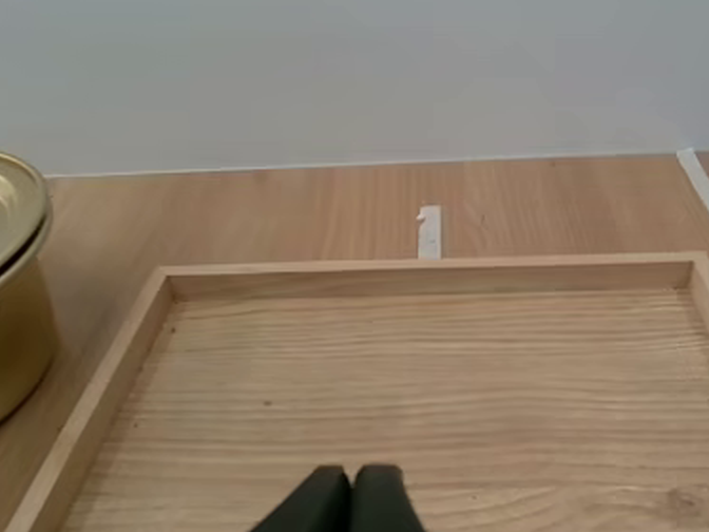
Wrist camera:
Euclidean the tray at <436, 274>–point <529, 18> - 18 cm
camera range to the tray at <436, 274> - 34 cm
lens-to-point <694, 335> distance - 30 cm
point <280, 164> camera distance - 50 cm
